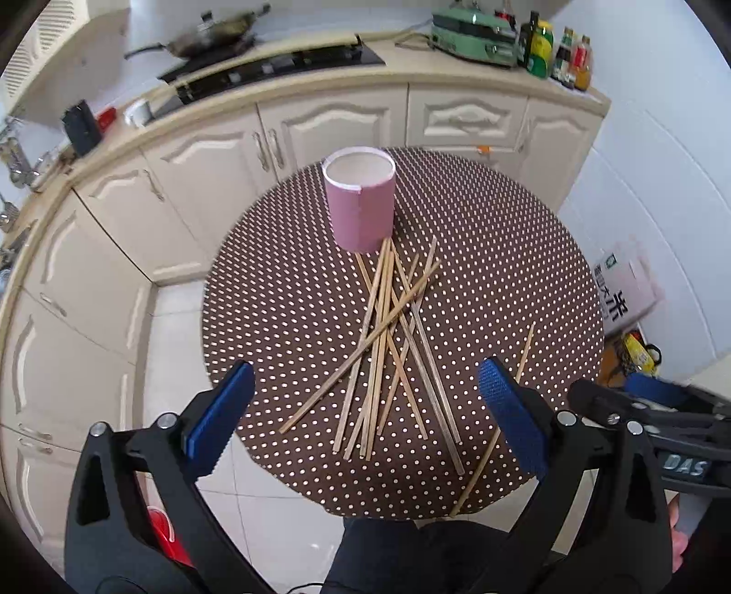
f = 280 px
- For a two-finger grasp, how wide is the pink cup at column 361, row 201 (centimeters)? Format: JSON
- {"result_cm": 7.5}
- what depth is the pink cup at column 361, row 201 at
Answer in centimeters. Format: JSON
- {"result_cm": 29.0}
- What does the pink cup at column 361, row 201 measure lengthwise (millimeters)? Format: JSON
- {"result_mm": 131}
